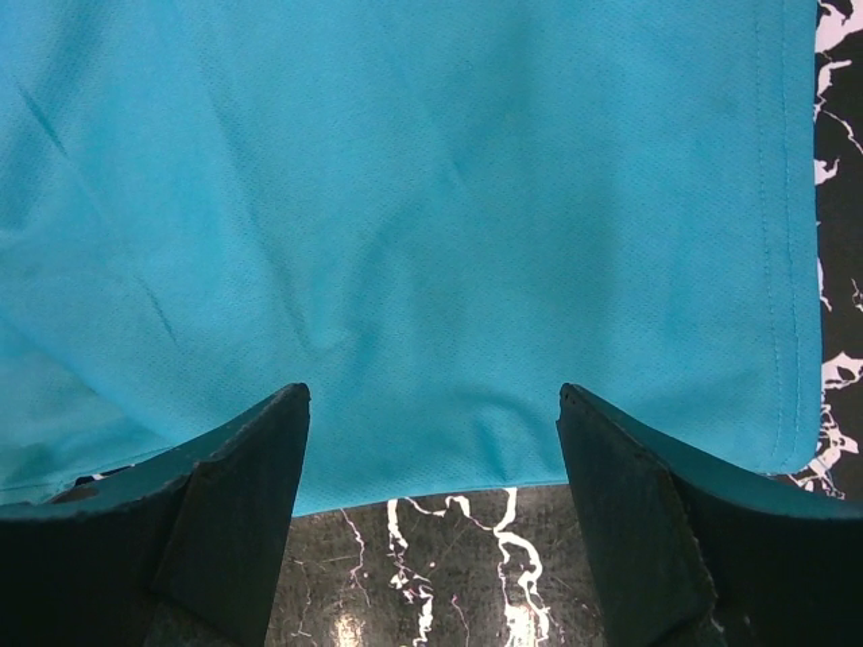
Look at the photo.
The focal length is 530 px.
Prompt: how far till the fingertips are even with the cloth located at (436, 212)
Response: 0.084 metres.

